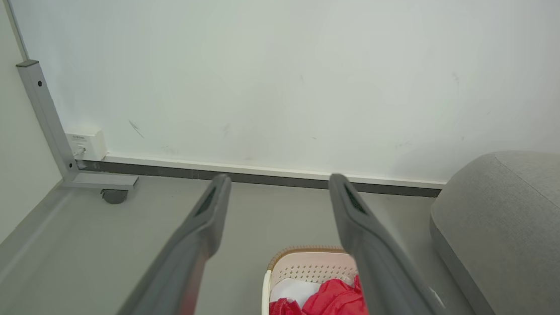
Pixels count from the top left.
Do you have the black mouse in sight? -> No
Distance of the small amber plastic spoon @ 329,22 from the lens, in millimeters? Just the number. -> Not in the image
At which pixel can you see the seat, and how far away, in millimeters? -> 515,222, 457 millimeters
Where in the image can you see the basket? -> 304,267
